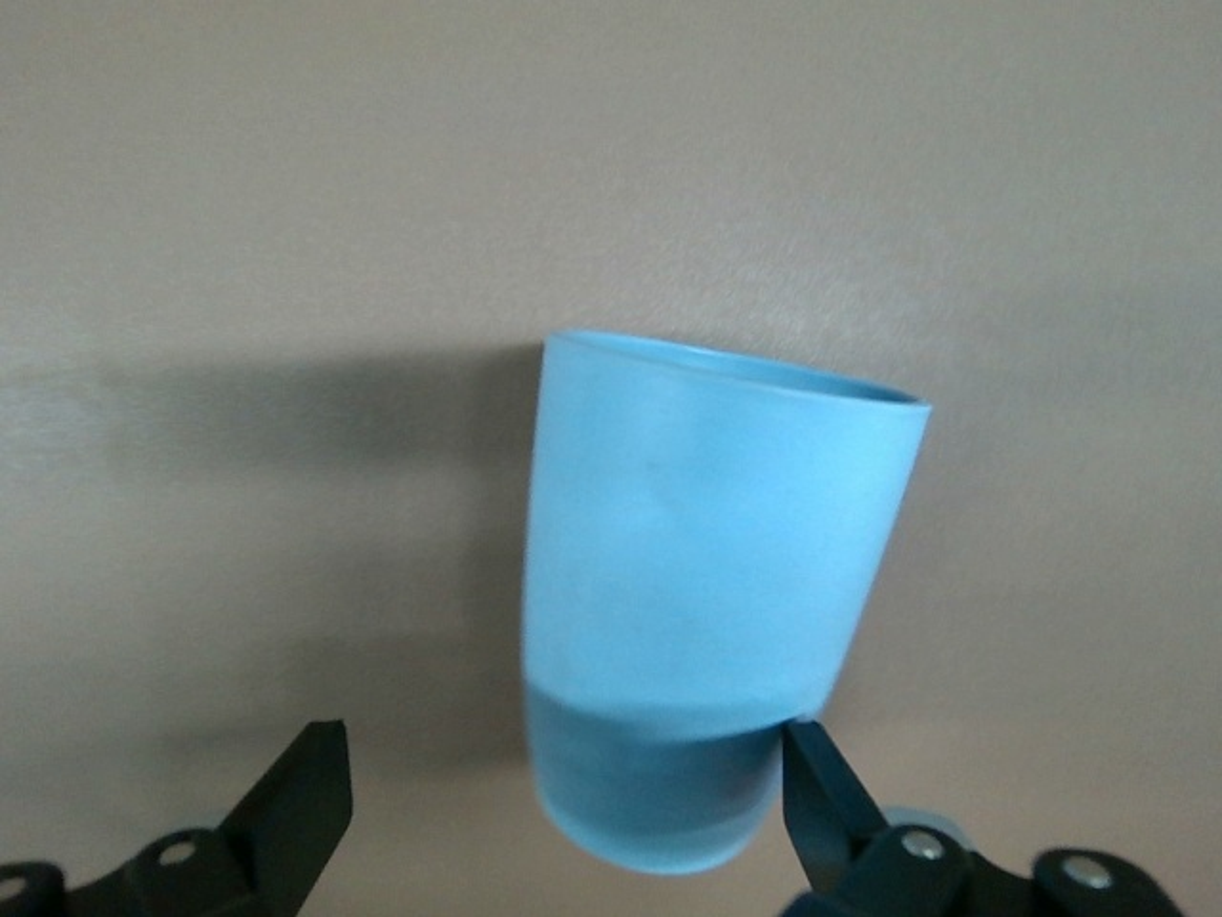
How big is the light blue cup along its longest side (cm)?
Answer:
The true length of the light blue cup, not its pixel size, is 11.9 cm.
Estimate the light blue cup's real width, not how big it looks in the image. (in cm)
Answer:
Width-wise, the light blue cup comes in at 7.2 cm.
